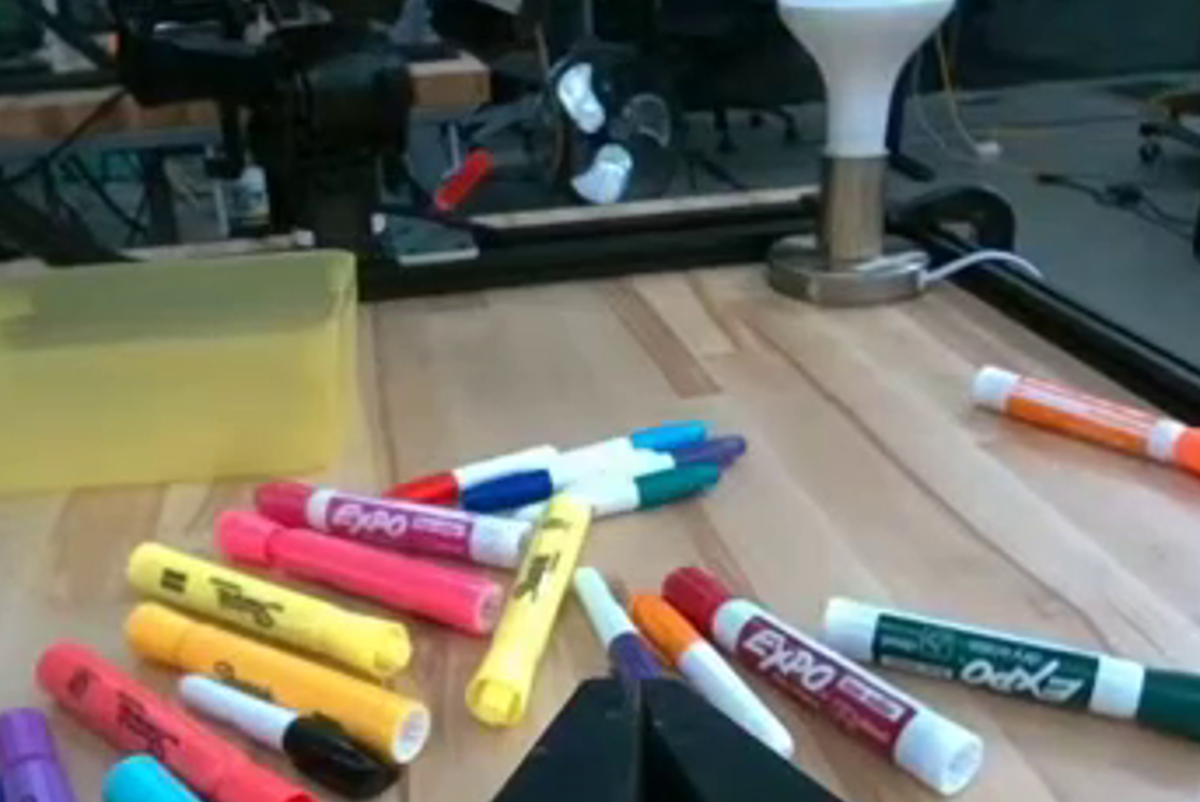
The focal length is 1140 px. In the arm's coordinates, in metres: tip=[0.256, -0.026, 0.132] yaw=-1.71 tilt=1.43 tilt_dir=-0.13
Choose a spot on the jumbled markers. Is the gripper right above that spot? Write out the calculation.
Jumbled markers: at (376, 639)
Spot straight below the gripper: below the picture
Offset right in the picture ≈ -0.074 m
Offset up in the picture ≈ 0.221 m
Picture right, in the arm's axes = (cos(yaw), sin(yaw)) = (cos(-1.71), sin(-1.71)) = (-0.139, -0.990)
Picture up, in the arm's axes = (-sin(yaw), cos(yaw)) = (0.990, -0.139)
Move = offset right * picture right + offset up * picture up = -0.074 * (-0.139, -0.990) + 0.221 * (0.990, -0.139) = (0.229, 0.043) m
Target = tip + move = (0.256, -0.026) + (0.229, 0.043) = (0.485, 0.017) m
Length of the move = sqrt(0.229^2 + 0.043^2) = 0.233 m
Lined up (within 0.02 m)? 0.233 >= 0.02, so no
